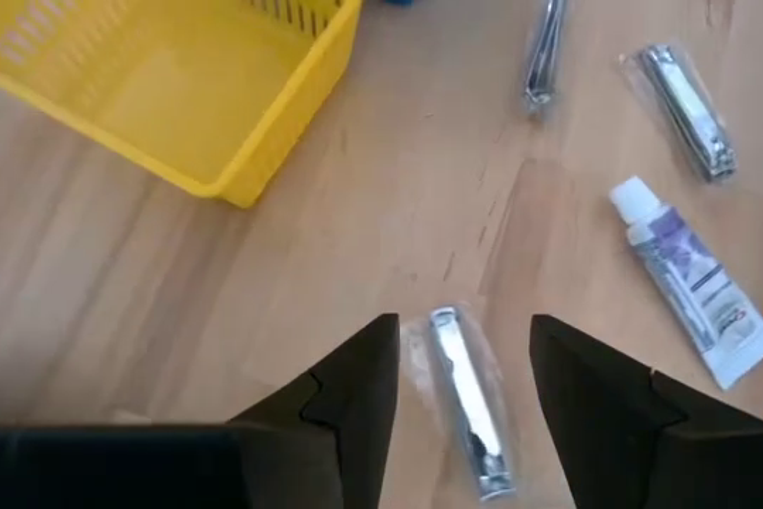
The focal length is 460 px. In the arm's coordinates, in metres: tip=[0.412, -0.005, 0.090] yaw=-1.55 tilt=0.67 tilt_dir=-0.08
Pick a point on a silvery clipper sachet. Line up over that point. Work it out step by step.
Silvery clipper sachet: at (465, 407)
Going straight down, the gripper lands at: (433, 371)
Gap right in the picture ≈ 0.012 m
Gap up in the picture ≈ -0.015 m
Picture right, in the arm's axes = (cos(yaw), sin(yaw)) = (cos(-1.55), sin(-1.55)) = (0.021, -1.000)
Picture up, in the arm's axes = (-sin(yaw), cos(yaw)) = (1.000, 0.021)
Move = gap right × picture right + gap up × picture up = 0.012 × (0.021, -1.000) + (-0.015) × (1.000, 0.021) = (-0.015, -0.012) m
Target = tip + move = (0.412, -0.005) + (-0.015, -0.012) = (0.397, -0.017) m
Length of the move = √((-0.015)² + (-0.012)²) = 0.019 m
Lined up before moving (within 0.02 m)? 0.019 < 0.02, so yes
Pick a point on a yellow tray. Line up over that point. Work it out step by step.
Yellow tray: at (170, 85)
Going straight down, the gripper lands at: (433, 371)
Gap right in the picture ≈ -0.127 m
Gap up in the picture ≈ 0.131 m
Picture right, in the arm's axes = (cos(yaw), sin(yaw)) = (cos(-1.55), sin(-1.55)) = (0.021, -1.000)
Picture up, in the arm's axes = (-sin(yaw), cos(yaw)) = (1.000, 0.021)
Move = gap right × picture right + gap up × picture up = -0.127 × (0.021, -1.000) + 0.131 × (1.000, 0.021) = (0.128, 0.130) m
Target = tip + move = (0.412, -0.005) + (0.128, 0.130) = (0.540, 0.125) m
Length of the move = √(0.128² + 0.130²) = 0.182 m
Lined up before moving (within 0.02 m)? 0.182 ≥ 0.02, so no
